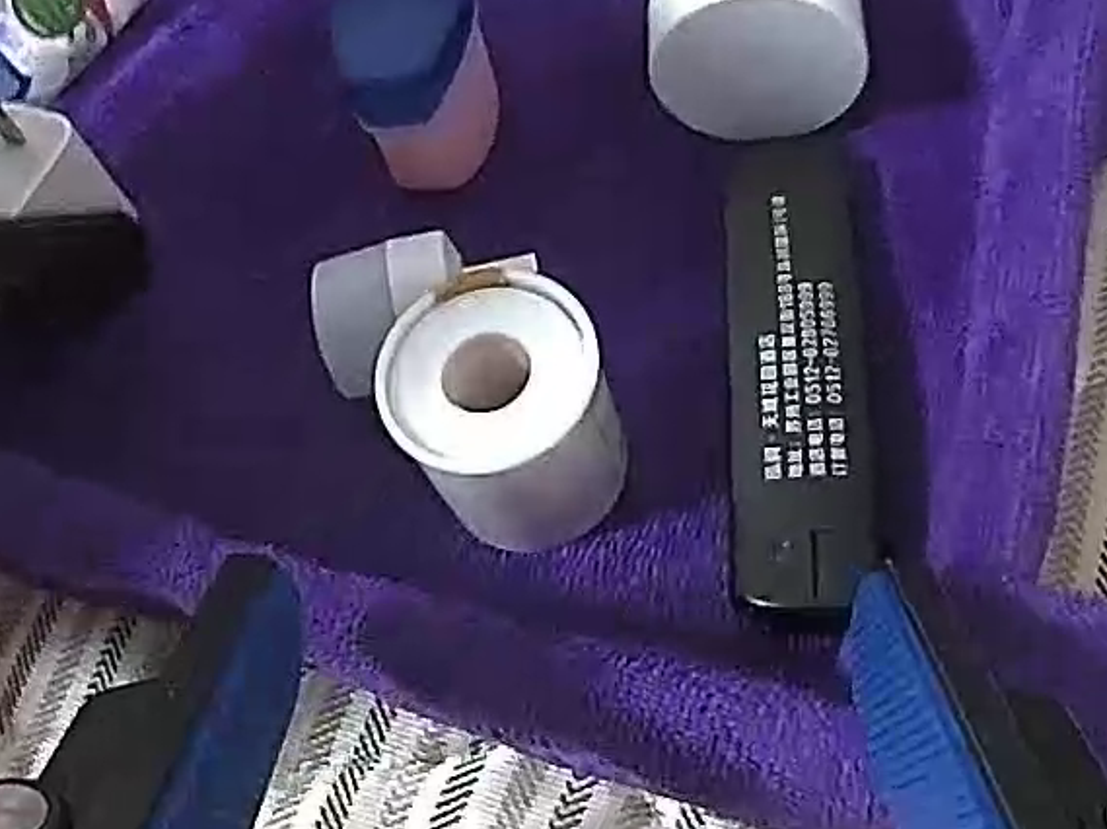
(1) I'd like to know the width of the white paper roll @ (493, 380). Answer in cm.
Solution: 2.7 centimeters
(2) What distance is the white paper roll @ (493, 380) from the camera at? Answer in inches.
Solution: 6.3 inches
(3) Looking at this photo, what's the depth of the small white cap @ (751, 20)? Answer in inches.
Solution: 7.1 inches
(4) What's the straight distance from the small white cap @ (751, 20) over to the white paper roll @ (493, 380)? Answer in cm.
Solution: 6.8 centimeters
